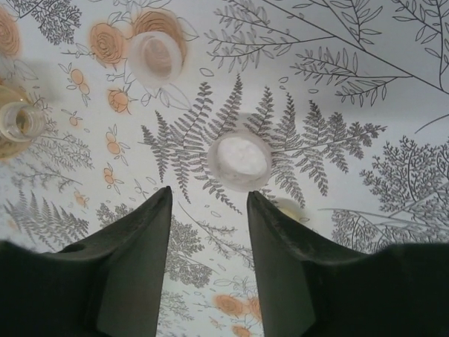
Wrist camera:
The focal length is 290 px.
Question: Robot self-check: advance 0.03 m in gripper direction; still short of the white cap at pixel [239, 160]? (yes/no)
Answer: Yes.

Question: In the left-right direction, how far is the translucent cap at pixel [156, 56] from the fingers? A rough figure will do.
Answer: Left by 0.03 m.

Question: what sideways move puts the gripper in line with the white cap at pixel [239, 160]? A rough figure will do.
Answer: Right by 0.02 m.

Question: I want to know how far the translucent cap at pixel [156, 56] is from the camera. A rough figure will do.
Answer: 0.18 m.

